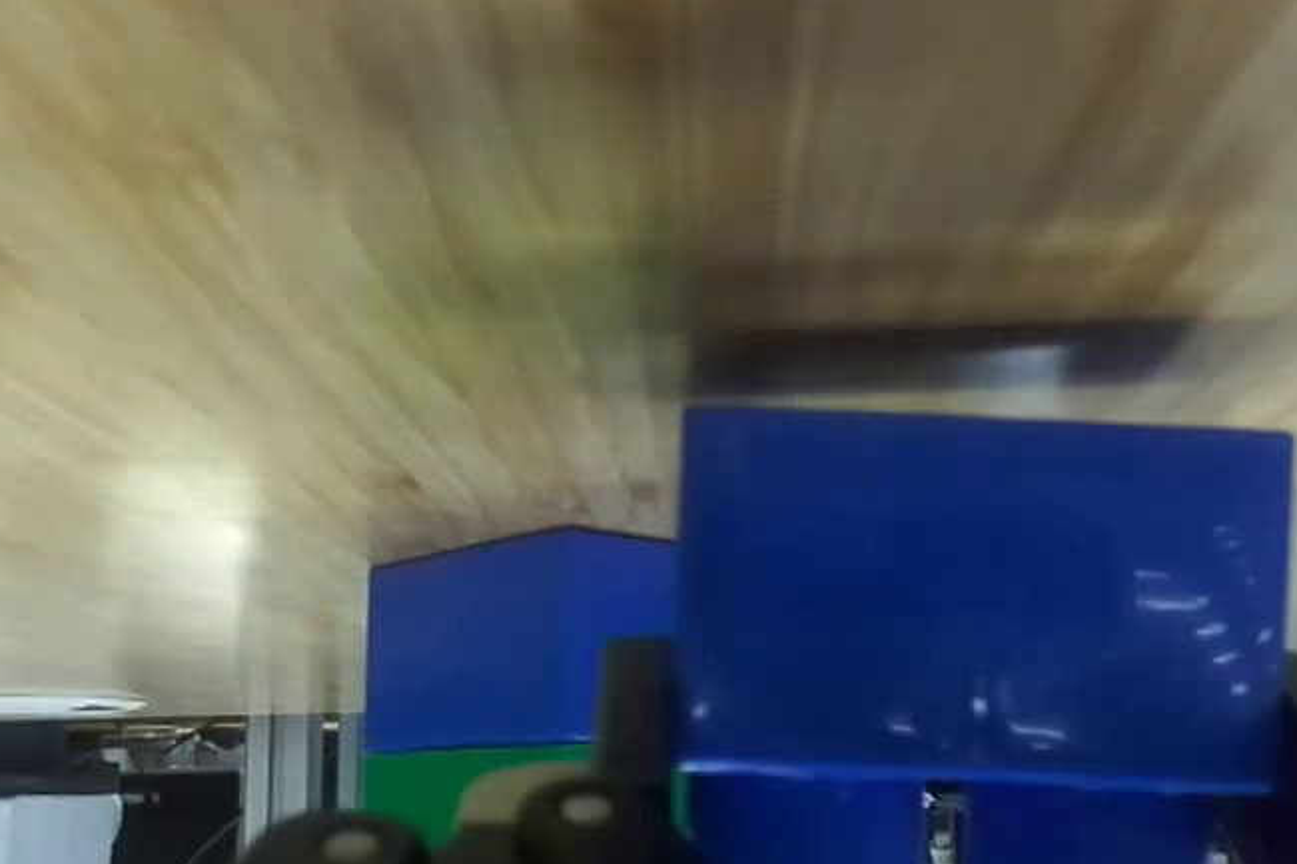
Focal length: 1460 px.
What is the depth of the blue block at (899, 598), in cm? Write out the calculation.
True size ≈ 6.0 cm
Opposite edges: (679, 588), (1283, 616)
Apparent size = √((1283 − 679)² + (616 − 588)²) = 605 px
Distance from the camera = focal length × true size ÷ apparent size = 1460 × 6.0 ÷ 605 = 14.5 cm
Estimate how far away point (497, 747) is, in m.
0.26
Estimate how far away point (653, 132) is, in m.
0.10
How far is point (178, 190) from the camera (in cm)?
10.8
